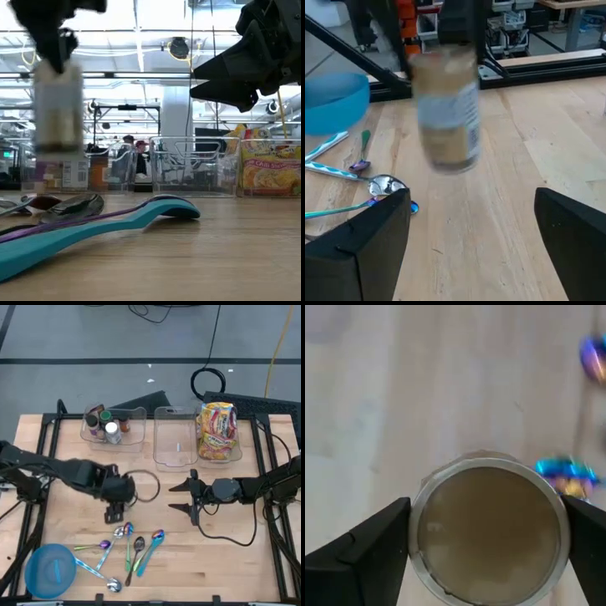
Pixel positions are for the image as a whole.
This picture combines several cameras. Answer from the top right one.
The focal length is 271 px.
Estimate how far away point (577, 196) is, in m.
0.298
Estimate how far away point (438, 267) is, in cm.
24.5
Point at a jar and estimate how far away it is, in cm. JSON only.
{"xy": [449, 105], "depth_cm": 23.0}
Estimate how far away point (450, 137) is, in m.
0.247
